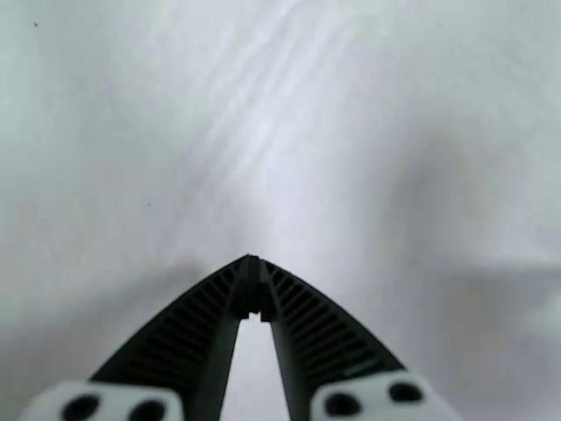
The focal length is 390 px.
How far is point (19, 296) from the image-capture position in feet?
0.466

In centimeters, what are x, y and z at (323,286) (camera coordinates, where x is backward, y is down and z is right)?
(-14.6, 2.8, 1.6)

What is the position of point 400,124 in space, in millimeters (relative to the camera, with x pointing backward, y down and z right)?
(-153, -33, 46)

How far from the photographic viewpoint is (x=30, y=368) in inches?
5.52

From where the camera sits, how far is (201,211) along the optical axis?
0.147m

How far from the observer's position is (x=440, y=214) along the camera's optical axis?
0.492 feet

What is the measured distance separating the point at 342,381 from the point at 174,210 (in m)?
0.091

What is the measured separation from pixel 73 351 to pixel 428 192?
0.142m

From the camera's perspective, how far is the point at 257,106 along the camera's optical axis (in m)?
0.151

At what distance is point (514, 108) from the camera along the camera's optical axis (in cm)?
15.5

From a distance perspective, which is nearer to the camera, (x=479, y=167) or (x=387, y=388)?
(x=387, y=388)

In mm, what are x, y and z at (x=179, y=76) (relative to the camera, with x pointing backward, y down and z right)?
(-151, -51, -39)

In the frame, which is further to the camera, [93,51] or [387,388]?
[93,51]

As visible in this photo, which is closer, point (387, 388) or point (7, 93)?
point (387, 388)

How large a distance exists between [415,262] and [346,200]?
0.034 meters

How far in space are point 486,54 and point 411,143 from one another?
1.86 inches

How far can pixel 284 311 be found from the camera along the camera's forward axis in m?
0.105

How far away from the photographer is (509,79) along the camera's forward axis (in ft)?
0.511

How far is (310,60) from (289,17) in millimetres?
19

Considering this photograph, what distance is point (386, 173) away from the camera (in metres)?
0.151

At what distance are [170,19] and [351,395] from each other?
14.4 cm
